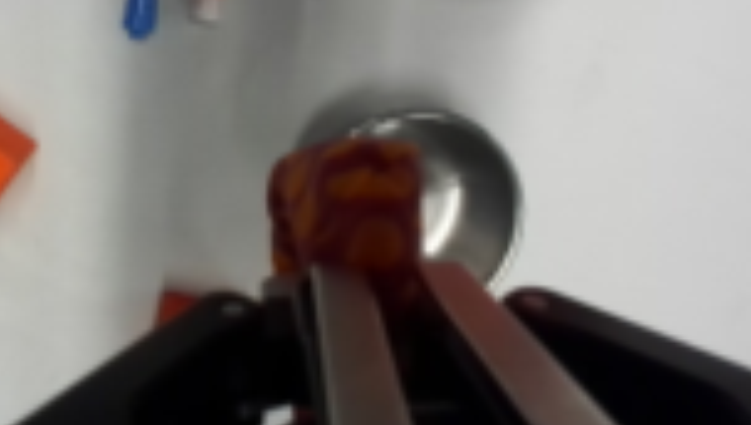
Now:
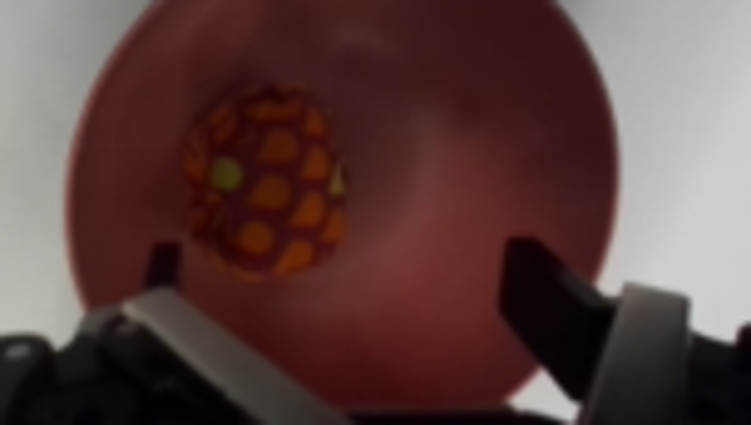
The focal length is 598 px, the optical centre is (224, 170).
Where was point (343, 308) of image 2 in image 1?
out of view
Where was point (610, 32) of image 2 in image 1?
out of view
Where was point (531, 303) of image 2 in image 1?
on the gripper
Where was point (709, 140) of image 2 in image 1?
out of view
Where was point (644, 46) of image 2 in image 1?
out of view
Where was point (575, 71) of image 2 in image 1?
out of view
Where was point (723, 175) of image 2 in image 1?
out of view
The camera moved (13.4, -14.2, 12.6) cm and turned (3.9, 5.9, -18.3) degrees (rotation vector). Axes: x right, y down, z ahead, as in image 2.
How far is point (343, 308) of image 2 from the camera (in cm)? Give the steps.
In image 1: out of view, so can't triangulate
Depth: about 24.7 cm
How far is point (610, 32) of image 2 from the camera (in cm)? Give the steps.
In image 1: out of view, so can't triangulate
Depth: about 24.7 cm
